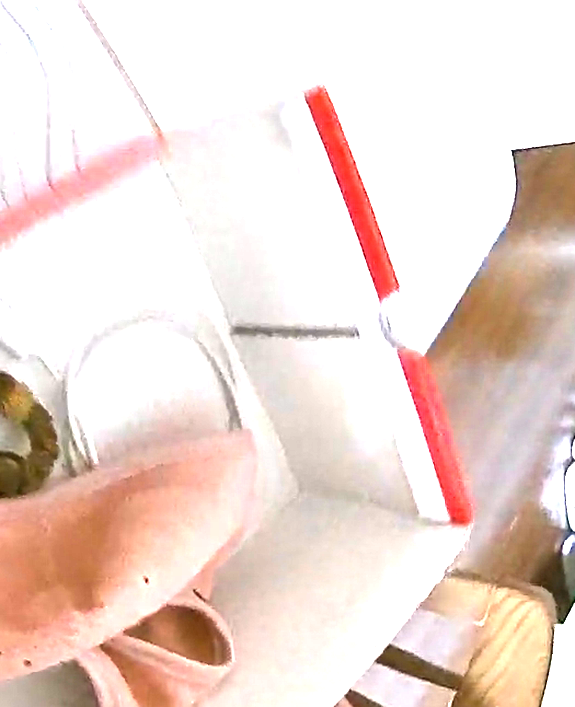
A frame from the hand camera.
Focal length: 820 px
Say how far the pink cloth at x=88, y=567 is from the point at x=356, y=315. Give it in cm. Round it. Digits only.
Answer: 14
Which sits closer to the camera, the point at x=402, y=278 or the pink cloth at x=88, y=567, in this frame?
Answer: pink cloth at x=88, y=567
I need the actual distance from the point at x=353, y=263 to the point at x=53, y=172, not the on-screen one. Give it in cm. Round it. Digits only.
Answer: 13
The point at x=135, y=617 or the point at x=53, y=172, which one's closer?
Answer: point at x=135, y=617
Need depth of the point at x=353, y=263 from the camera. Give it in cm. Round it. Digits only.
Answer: 32
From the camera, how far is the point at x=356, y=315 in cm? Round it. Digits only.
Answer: 33
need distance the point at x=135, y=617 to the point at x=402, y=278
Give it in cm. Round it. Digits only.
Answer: 28
